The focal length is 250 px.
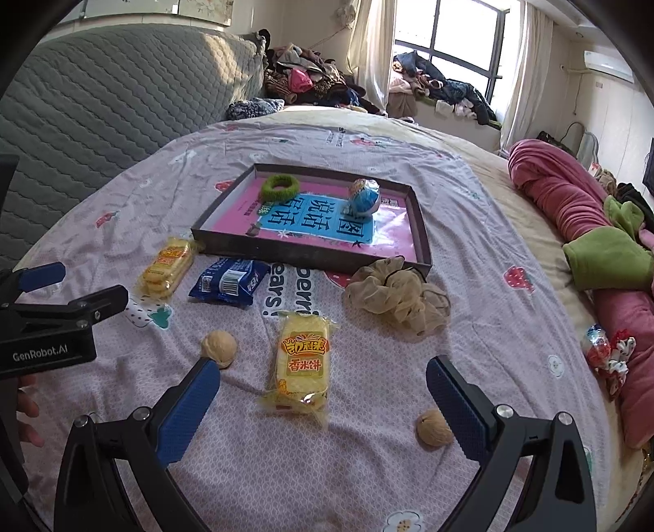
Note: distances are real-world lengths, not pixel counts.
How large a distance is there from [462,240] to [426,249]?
10.6 centimetres

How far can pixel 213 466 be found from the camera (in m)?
0.127

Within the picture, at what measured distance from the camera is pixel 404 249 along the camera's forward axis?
0.328 meters

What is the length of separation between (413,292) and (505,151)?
9.471 ft

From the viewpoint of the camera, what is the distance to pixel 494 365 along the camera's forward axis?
8.14 inches

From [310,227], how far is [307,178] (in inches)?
6.10

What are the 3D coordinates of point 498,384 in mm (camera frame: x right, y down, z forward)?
(172, 97, 191)

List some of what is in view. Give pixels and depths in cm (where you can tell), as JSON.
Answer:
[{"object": "beige scrunchie", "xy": [399, 297], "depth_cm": 21.3}, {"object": "dark shallow box", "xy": [311, 256], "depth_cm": 28.4}, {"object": "blue ball toy", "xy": [365, 195], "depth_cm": 34.1}, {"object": "green hair ring", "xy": [280, 187]}, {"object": "blue snack pack", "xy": [227, 282], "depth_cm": 23.7}]

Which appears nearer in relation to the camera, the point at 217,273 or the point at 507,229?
the point at 217,273

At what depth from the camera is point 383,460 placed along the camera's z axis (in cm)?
14.5

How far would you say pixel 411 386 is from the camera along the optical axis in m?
0.191

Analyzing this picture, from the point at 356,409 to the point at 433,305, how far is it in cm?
12.1

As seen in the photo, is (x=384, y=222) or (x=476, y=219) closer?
(x=384, y=222)

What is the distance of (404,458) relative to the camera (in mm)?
147

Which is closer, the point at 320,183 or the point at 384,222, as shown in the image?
the point at 384,222

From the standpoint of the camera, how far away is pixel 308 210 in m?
0.374

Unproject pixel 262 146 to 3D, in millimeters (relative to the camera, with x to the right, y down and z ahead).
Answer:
(-160, -358, 561)

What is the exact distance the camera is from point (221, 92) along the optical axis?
2.875 feet
